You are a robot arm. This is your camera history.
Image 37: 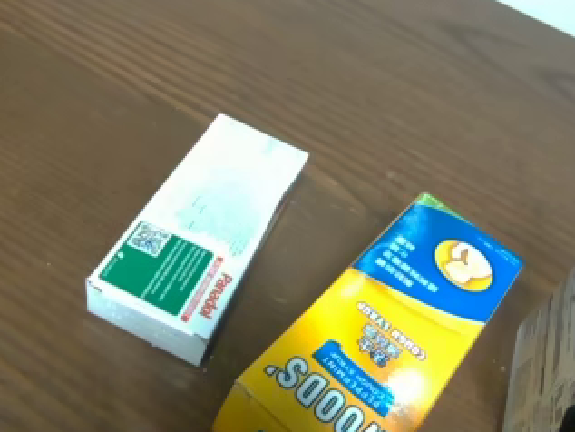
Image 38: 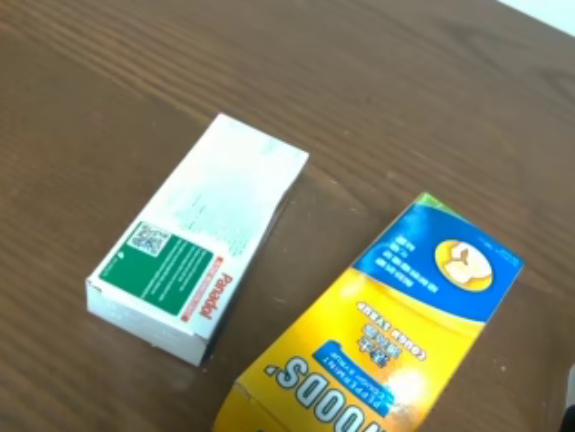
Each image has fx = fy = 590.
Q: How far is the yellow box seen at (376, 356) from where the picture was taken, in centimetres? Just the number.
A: 21.2
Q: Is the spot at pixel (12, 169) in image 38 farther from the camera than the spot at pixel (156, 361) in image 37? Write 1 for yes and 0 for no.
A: 1
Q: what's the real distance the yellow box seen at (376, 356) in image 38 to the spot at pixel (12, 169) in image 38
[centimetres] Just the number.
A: 18.7
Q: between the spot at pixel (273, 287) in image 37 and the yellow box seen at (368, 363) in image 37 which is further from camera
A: spot at pixel (273, 287) in image 37
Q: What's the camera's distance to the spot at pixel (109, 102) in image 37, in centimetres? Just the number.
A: 32.0
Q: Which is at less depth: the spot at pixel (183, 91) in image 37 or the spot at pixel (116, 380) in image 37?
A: spot at pixel (116, 380) in image 37
